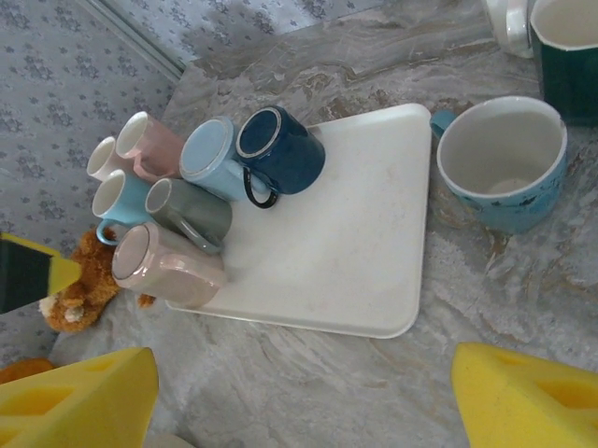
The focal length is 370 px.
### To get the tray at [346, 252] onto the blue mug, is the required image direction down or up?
up

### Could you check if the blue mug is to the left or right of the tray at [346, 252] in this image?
right

